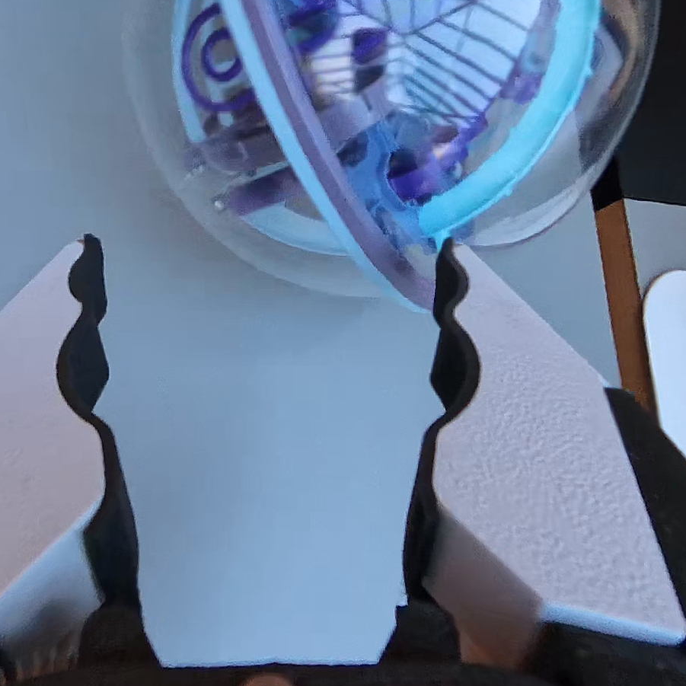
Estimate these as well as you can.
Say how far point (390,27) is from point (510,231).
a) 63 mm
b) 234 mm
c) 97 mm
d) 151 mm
a
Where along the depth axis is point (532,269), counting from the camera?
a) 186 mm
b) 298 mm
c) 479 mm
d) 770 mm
b
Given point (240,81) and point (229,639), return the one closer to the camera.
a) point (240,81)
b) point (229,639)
a
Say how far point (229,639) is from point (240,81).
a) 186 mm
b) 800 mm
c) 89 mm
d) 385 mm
a
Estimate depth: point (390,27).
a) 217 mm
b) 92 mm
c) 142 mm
c
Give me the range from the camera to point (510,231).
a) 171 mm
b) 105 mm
a
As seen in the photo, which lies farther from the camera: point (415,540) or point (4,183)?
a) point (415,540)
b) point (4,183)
b
